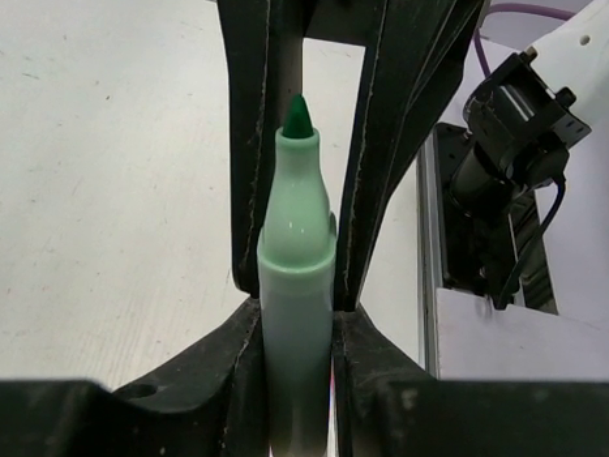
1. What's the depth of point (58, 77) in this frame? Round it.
~19 inches
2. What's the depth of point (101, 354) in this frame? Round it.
~13 inches
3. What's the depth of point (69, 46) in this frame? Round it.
~20 inches
